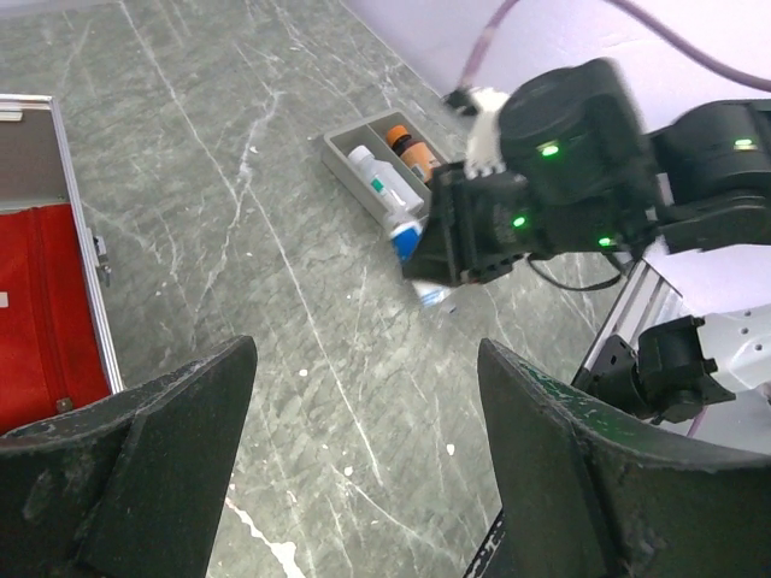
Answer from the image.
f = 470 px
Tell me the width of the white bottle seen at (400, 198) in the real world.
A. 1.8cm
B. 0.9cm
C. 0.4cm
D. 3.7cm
D. 3.7cm
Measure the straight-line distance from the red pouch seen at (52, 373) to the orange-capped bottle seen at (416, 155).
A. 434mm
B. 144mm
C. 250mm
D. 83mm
A. 434mm
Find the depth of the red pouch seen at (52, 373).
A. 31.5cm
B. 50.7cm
A. 31.5cm
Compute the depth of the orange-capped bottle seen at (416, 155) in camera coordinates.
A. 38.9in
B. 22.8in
B. 22.8in
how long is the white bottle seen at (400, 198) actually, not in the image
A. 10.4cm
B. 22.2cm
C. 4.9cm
A. 10.4cm
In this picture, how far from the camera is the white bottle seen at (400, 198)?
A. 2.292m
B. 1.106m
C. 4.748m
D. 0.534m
D. 0.534m
